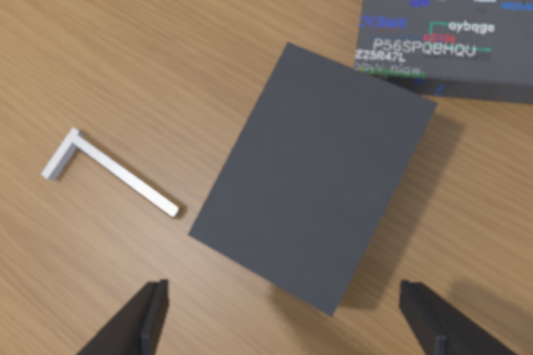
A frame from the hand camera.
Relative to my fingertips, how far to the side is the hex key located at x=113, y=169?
Something like 6.5 cm left.

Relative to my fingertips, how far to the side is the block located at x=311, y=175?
Something like 1.1 cm right.

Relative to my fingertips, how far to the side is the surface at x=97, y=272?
Something like 7.2 cm left.

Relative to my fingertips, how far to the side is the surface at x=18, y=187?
Something like 11.1 cm left.

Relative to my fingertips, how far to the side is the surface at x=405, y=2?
Something like 4.6 cm right.

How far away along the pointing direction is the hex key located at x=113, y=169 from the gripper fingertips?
I'd say 7.4 cm.

